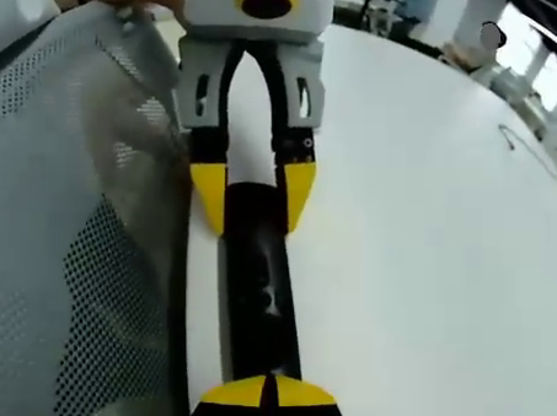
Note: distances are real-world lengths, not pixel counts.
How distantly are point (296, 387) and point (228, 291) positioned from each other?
69 millimetres

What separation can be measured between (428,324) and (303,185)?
0.135 meters

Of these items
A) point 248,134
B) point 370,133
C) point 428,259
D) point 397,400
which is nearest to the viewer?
point 397,400

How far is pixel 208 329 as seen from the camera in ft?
0.441

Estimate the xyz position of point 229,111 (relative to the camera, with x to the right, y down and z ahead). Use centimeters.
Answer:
(-4.9, -10.2, 25.4)

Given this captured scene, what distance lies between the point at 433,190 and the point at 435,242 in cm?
6.5

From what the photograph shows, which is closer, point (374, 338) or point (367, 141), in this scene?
point (374, 338)

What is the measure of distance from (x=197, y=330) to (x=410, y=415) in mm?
152

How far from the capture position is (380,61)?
455 mm

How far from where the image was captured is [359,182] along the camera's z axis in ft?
0.725

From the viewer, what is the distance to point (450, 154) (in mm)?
291

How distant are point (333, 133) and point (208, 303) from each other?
203 mm

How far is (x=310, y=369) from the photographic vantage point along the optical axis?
129 mm

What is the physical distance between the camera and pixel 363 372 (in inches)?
5.13

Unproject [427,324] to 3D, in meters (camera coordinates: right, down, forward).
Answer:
(0.111, 0.080, 0.154)

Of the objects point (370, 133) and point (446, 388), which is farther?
point (370, 133)

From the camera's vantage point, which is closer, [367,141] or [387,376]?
[387,376]

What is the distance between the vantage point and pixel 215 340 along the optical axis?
5.17 inches

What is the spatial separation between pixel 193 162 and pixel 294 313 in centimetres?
10.2

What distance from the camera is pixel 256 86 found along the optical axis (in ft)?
0.964

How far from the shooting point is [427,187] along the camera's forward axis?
237mm

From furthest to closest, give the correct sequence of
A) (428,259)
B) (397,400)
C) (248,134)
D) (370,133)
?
(370,133) > (248,134) > (428,259) > (397,400)

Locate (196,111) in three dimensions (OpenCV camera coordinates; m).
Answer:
(-0.046, -0.057, 0.136)
